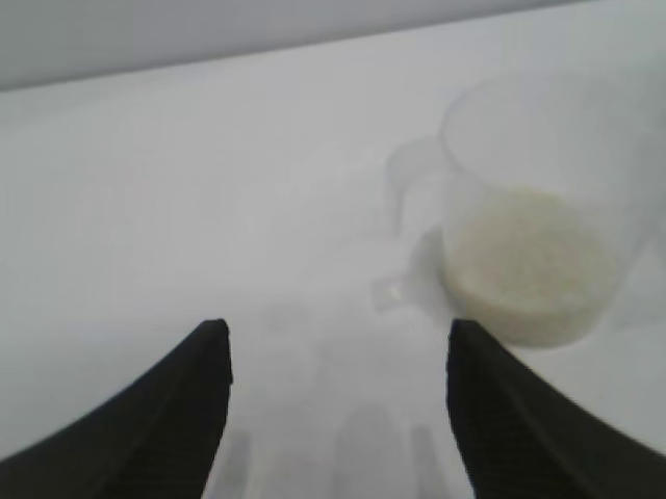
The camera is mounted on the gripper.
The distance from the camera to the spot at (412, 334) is 21.0 cm.
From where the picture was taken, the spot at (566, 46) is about 35.5 cm away.
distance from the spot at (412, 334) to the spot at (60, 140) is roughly 25.3 cm
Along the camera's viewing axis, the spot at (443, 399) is 19.1 cm out.
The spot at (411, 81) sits 34.3 cm from the camera.
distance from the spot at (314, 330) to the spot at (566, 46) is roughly 26.6 cm
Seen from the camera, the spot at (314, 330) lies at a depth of 21.7 cm.
